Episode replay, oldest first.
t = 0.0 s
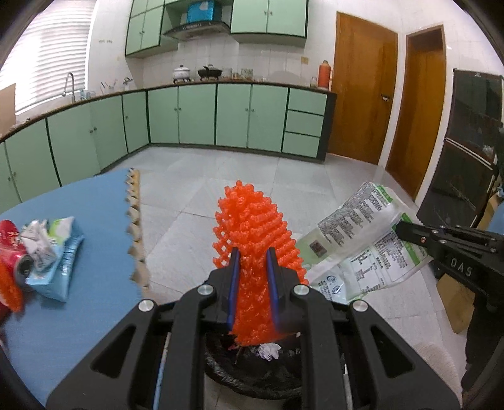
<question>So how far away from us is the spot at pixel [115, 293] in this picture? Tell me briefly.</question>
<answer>0.13m from the camera.</answer>
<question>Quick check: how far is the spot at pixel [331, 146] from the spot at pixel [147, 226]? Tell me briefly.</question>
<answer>About 2.27m.</answer>
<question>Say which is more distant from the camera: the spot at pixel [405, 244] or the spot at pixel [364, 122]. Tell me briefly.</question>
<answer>The spot at pixel [364, 122].</answer>
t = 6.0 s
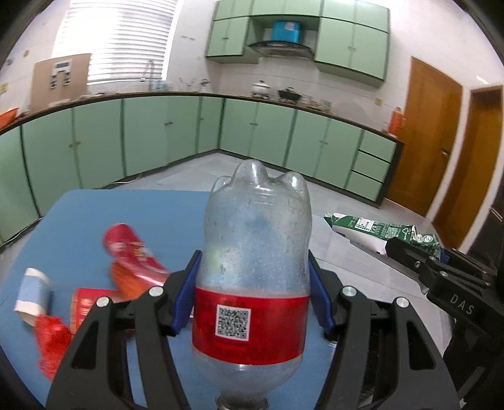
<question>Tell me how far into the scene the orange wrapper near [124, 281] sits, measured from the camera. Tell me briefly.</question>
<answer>Approximately 0.16m.</answer>
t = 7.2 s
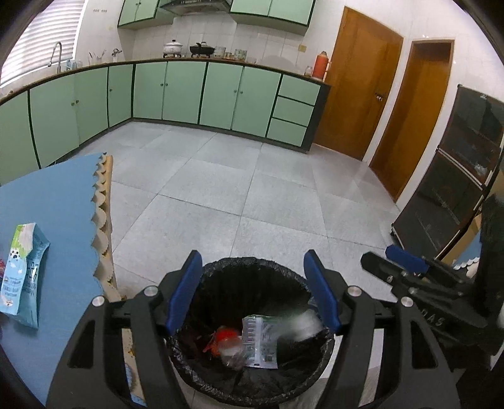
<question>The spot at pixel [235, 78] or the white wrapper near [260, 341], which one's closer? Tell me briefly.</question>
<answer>The closer one is the white wrapper near [260, 341].</answer>
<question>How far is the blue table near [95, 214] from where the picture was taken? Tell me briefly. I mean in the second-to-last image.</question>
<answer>0.31m from the camera.</answer>
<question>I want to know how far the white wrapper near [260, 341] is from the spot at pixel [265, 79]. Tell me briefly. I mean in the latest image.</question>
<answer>Just about 1.87m.</answer>
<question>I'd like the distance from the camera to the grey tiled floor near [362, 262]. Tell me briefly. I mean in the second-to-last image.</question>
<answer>It's roughly 1.06m from the lens.</answer>
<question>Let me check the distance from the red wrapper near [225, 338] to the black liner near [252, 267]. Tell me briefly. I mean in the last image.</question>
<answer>About 0.22m apart.</answer>
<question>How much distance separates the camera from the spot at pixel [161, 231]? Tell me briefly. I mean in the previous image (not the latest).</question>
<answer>Approximately 0.31m.</answer>
